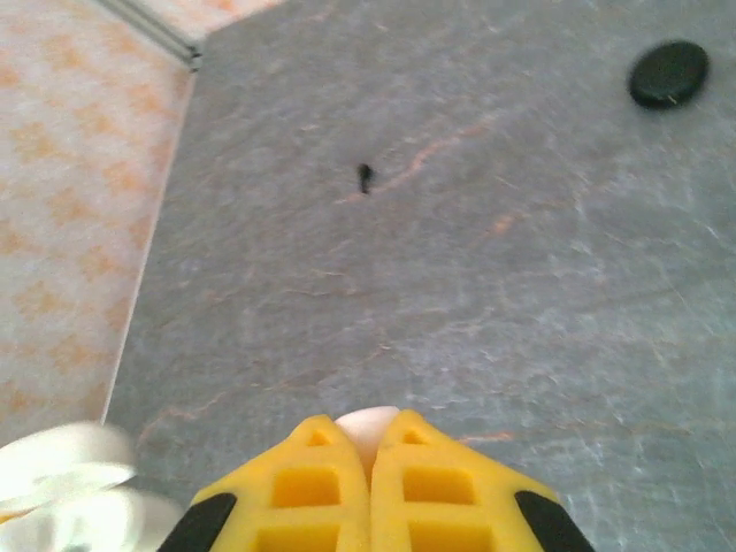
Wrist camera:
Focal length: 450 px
What distance is the point at pixel x=365, y=175 from the camera at? A rough figure will do.
=> ~18 inches
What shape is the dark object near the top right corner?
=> It is a smooth oval.
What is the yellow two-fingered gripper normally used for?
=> It is used for grasping and holding objects.
Give me the depth of the surface at x=41, y=345. A rough figure will do.
=> ~26 inches
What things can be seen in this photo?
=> Yellow gripper fingers, grey marbled surface, dark rounded object, tiny dark item, blurry white object, pale object at the fingertips, orange-patterned wall
